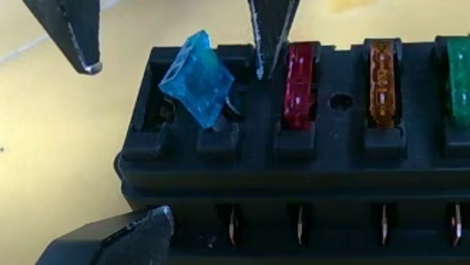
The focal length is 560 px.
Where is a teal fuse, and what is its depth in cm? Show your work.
Pixel: (197, 81)
Opposite edges: (176, 55), (237, 109)
Span in pixels = √((237 - 176)² + (109 - 55)²) = 81 px
Real span ≈ 1.7 cm
Depth = focal length · real span / span in pixels = 560 · 1.7 / 81 = 11.8 cm
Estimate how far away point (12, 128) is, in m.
0.164
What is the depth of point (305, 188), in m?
0.118
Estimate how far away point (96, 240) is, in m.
0.077
